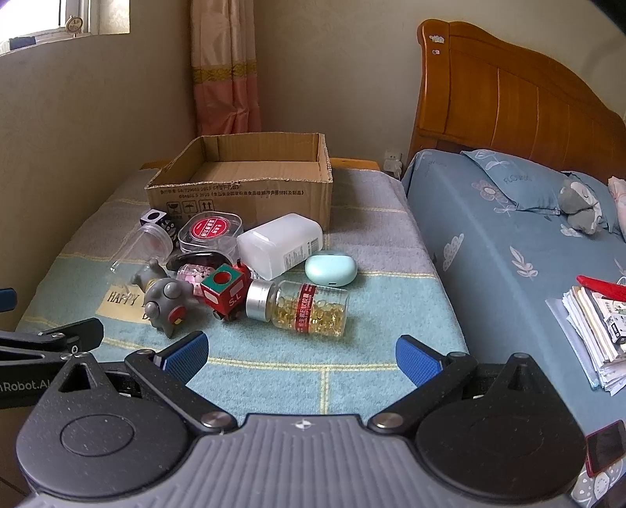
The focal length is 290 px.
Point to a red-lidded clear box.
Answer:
(209, 233)

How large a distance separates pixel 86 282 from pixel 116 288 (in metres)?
0.060

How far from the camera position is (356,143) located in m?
1.302

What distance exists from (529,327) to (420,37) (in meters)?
1.182

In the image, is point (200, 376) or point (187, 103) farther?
point (187, 103)

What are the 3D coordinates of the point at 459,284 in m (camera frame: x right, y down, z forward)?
(0.432, 0.044, 0.723)

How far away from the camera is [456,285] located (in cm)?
73.7

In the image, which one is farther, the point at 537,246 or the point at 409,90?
the point at 409,90

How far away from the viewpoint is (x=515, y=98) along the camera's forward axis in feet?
2.930

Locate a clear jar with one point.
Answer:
(151, 238)

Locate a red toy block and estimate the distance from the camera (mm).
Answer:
[225, 291], 260 mm

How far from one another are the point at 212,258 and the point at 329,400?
0.190m

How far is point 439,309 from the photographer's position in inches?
12.15

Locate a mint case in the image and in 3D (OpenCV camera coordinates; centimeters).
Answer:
(331, 268), at (3.2, 0.0, 32.4)

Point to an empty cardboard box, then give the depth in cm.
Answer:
(250, 184), 35.0 cm

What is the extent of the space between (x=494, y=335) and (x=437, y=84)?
3.249ft

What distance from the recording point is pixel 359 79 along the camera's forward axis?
1091 mm

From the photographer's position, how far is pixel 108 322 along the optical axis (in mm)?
276

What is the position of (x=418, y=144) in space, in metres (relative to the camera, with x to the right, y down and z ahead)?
(0.499, -0.537, 1.109)

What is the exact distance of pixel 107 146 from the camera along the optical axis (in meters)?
0.519

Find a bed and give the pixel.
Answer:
[509,242]

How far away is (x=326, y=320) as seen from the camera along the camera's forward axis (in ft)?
0.848

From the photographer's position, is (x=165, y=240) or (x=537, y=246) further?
(x=537, y=246)
